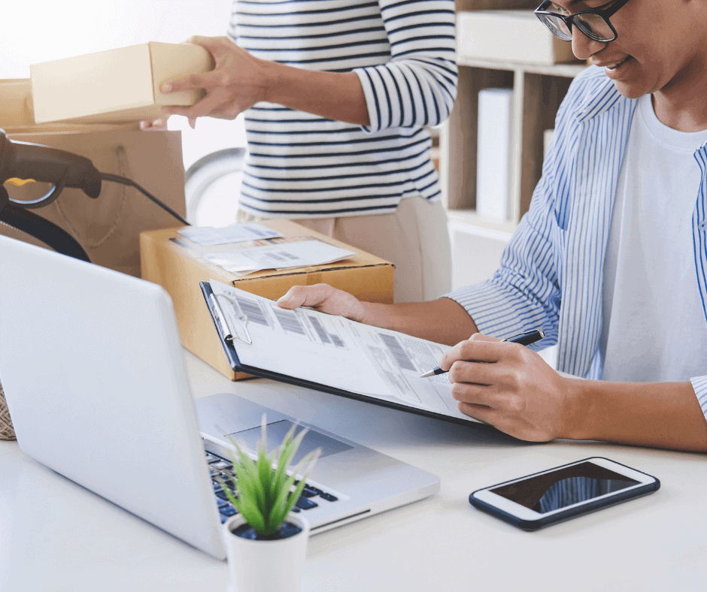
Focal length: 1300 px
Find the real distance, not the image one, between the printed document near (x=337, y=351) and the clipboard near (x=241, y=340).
Just about 9.6 cm.

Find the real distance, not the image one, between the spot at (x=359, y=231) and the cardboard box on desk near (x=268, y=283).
Just about 31.7 cm.

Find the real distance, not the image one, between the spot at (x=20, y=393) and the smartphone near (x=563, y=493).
Just about 43.8 cm.

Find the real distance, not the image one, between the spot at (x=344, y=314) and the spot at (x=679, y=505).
Just about 39.7 cm.

